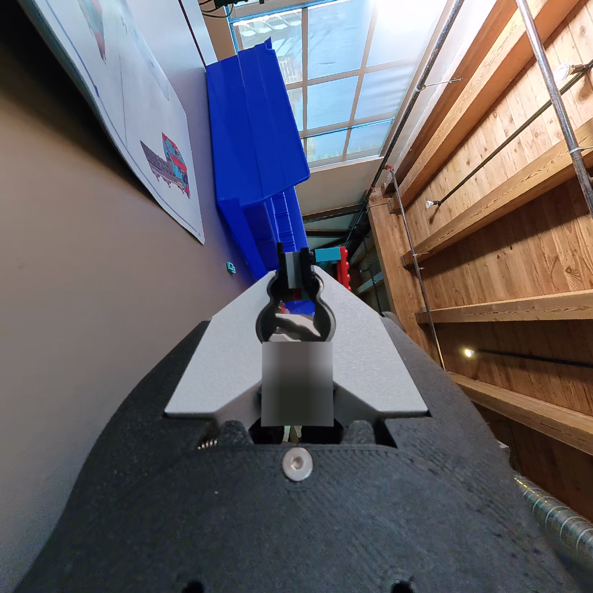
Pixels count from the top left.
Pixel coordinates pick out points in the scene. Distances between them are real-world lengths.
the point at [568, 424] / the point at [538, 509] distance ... 3 ft.
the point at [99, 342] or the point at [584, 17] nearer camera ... The point at [99, 342].
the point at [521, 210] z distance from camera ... 9 ft.
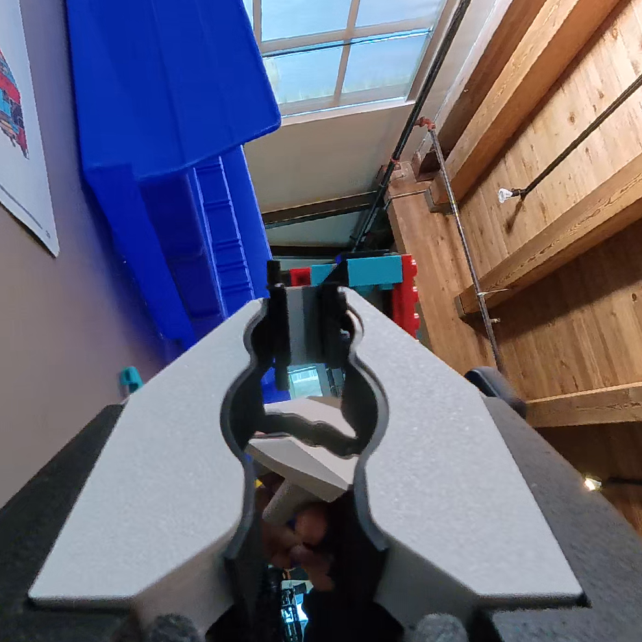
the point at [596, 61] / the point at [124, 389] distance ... 13 ft.
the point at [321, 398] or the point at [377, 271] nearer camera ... The point at [377, 271].
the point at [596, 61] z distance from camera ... 11 ft.
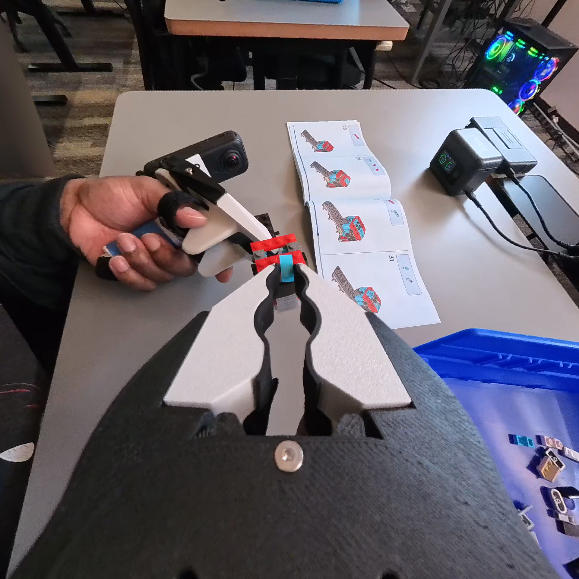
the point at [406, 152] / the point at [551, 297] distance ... 1 ft.
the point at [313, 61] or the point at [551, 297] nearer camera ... The point at [551, 297].
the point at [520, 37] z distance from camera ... 5 ft.
